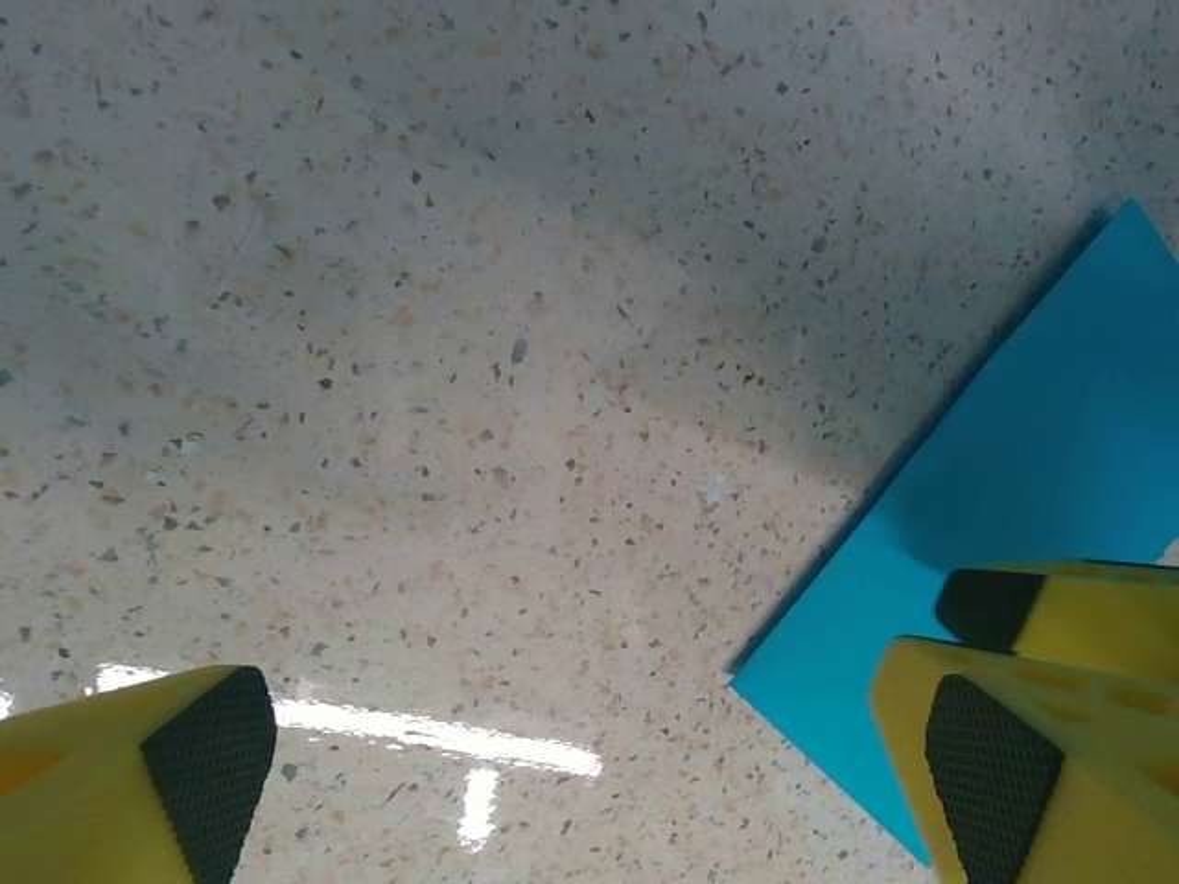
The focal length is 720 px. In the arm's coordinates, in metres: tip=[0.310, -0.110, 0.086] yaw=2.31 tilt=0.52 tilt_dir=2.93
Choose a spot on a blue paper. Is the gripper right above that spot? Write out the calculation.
Blue paper: pixel (1050, 461)
Spot straight below the gripper: (458, 537)
Error right in the picture ~ 0.197 m
Error up in the picture ~ 0.002 m
Picture right, in the arm's axes = (cos(yaw), sin(yaw)) = (cos(2.31), sin(2.31)) = (-0.674, 0.739)
Picture up, in the arm's axes = (-sin(yaw), cos(yaw)) = (-0.739, -0.674)
Move = error right * picture right + error up * picture up = 0.197 * (-0.674, 0.739) + 0.002 * (-0.739, -0.674) = (-0.134, 0.144) m
Target = tip + move = (0.310, -0.110) + (-0.134, 0.144) = (0.176, 0.034) m
Length of the move = sqrt((-0.134)**2 + 0.144**2) = 0.197 m
Lined up (within 0.02 m)? 0.197 >= 0.02, so no
